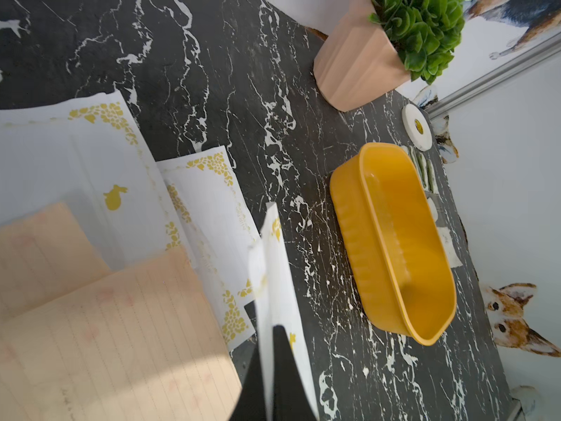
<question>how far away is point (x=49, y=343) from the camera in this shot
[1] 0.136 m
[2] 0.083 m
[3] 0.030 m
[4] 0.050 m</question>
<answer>1</answer>
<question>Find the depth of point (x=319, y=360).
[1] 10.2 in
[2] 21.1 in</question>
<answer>1</answer>
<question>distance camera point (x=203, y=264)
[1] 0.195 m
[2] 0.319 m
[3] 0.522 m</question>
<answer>1</answer>
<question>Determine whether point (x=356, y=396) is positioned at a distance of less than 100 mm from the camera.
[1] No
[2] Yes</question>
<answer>1</answer>
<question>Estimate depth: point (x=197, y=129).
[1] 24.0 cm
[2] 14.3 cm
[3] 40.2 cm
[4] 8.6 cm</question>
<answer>1</answer>
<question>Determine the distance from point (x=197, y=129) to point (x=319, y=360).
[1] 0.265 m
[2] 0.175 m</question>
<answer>1</answer>
